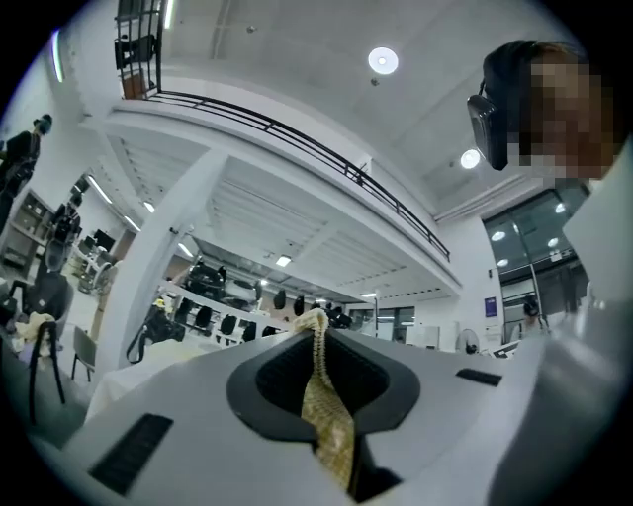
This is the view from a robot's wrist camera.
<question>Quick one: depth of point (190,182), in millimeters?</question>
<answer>Point (190,182) sits about 917 millimeters away.</answer>
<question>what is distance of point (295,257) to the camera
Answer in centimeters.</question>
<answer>Looks like 313.4 centimeters.</answer>
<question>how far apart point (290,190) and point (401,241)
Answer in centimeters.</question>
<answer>Around 164.4 centimeters, point to point.</answer>
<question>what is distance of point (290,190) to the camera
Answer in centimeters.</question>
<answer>Its depth is about 144.7 centimeters.</answer>
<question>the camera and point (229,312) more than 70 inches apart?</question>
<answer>no</answer>
